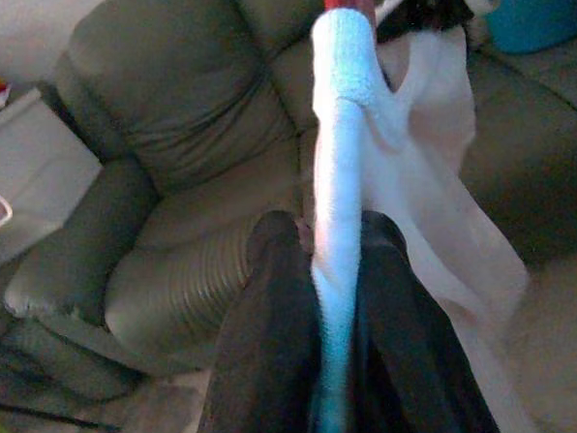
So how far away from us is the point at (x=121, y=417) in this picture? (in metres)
1.148 m
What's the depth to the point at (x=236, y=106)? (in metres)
1.126 m
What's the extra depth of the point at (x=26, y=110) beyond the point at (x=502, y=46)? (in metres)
0.157 m
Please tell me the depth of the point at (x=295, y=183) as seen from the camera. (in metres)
0.927 m
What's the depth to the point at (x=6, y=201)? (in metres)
0.907 m
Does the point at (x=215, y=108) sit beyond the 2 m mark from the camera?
no
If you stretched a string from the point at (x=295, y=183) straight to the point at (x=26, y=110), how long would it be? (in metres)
0.760 m
